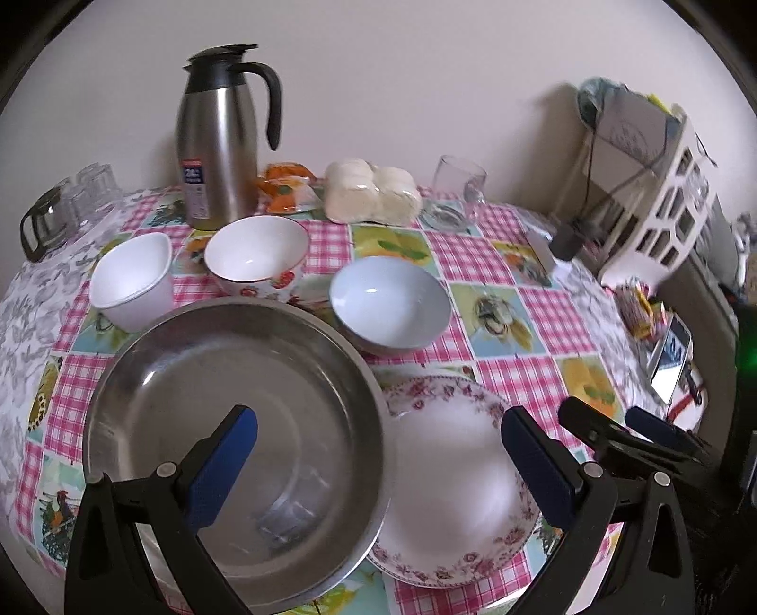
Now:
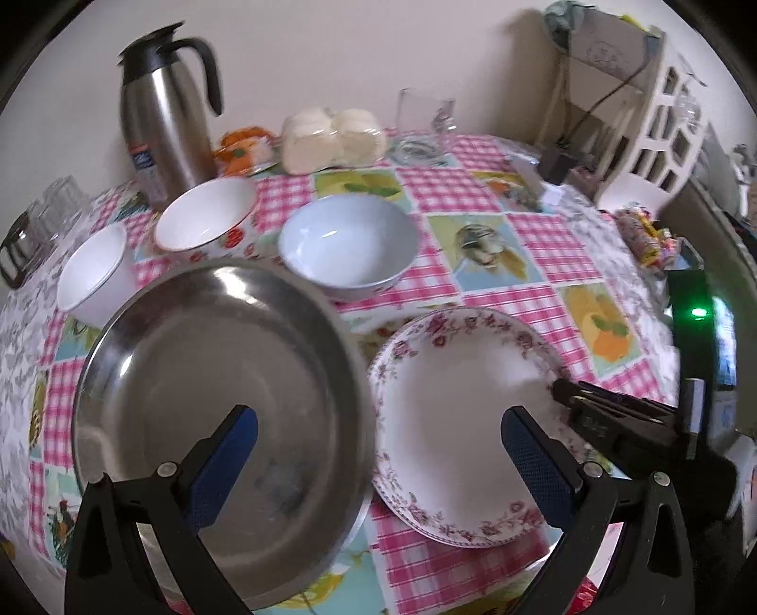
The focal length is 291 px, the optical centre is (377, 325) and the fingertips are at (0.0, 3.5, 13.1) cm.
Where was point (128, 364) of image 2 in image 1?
[154, 375]
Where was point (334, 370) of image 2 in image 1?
[359, 413]
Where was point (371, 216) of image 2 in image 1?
[408, 282]
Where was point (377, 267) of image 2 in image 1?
[409, 330]
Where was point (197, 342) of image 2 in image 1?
[228, 370]
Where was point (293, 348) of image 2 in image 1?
[322, 390]
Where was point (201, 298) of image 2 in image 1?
[241, 330]
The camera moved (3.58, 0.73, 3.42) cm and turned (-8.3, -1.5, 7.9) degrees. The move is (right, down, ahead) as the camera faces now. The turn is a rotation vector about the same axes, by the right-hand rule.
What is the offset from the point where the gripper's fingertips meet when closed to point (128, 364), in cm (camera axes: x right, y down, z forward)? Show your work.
In image 1: (154, 375)
Lens distortion: too large to triangulate
Estimated depth ≈ 16.1 cm
Right of the camera ≈ -19.2 cm
Down from the camera ≈ 3.0 cm
From the fingertips = (right, down, depth) − fingertips = (-19.2, 3.0, 16.1) − (0.0, 3.5, 13.1) = (-19.2, -0.5, 3.0) cm
If I closed now, would that point be between the fingertips? no
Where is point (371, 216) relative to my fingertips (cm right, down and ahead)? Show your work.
In image 1: (408, 282)
Lens distortion: small
Corrected for the turn = (408, 282) rotated by (8.3, 1.5, -7.9) degrees = (407, 233)
Parallax in x = 407 − 371 = 36 px
Pixels from centre = 407 − 377 = 30 px
Depth = (focal length × move right − pixels from centre × move ahead) ÷ parallax = (291 × 3.58 − 30 × 3.42) ÷ 36 = (1041.78 − 102.6) ÷ 36 = 939.18 ÷ 36 = 26.1 cm
Right of the camera ≈ -0.6 cm
Down from the camera ≈ -10.2 cm
From the fingertips = (right, down, depth) − fingertips = (-0.6, -10.2, 26.1) − (0.0, 3.5, 13.1) = (-0.6, -13.7, 13.0) cm
If I closed now, would that point be between the fingertips? no
